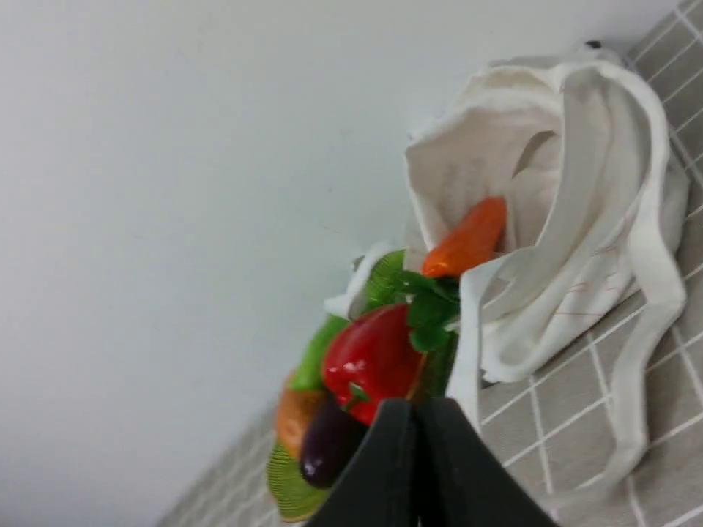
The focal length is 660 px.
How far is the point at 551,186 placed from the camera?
515 mm

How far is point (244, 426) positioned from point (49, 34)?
19.03 inches

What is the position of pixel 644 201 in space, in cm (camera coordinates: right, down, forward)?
(16.6, -3.5, 37.0)

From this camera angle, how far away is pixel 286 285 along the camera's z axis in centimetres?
68.8

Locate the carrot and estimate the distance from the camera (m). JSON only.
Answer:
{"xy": [467, 237], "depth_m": 0.476}

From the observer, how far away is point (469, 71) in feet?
1.788

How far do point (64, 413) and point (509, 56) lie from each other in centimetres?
64.1

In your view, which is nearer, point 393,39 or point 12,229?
point 393,39

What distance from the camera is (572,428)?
1.229ft

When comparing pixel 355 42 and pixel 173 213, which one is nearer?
pixel 355 42

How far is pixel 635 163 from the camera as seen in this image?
370 mm

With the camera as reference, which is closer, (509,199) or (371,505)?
(371,505)

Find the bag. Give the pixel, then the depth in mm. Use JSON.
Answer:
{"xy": [573, 220], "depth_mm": 370}

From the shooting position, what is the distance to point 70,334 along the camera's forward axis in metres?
0.727

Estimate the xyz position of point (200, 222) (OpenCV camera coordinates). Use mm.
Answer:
(-144, -39, 643)

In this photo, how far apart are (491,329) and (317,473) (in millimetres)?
168

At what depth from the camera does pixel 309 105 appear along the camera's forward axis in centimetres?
56.9

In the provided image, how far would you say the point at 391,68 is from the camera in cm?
54.7

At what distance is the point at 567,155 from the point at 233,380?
1.699 ft
